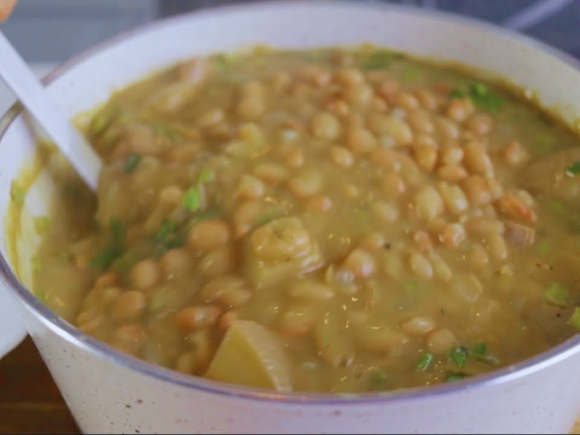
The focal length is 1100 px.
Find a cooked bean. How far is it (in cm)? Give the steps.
Position in the image: (227, 291)
Endpoints: (201, 290), (251, 292)
Apparent size = sqrt((251 - 201)^2 + (292 - 290)^2) = 50 px
Physical size ≈ 1.6 cm
Depth = focal length * physical size / apparent size = 1100 * 1.6 / 50 = 35.2 cm
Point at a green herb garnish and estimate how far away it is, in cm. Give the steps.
Position in the image: (480, 96)
Endpoints: (452, 89), (502, 104)
Apparent size = sqrt((502 - 452)^2 + (104 - 89)^2) = 52 px
Physical size ≈ 2.2 cm
Depth = focal length * physical size / apparent size = 1100 * 2.2 / 52 = 46.5 cm
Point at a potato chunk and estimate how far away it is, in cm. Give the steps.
Position in the image: (251, 358)
Endpoints: (219, 346), (290, 372)
Apparent size = sqrt((290 - 219)^2 + (372 - 346)^2) = 76 px
Physical size ≈ 2.3 cm
Depth = focal length * physical size / apparent size = 1100 * 2.3 / 76 = 33.3 cm
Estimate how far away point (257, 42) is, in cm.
48.5
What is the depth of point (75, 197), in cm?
41.5
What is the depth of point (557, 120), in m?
0.447
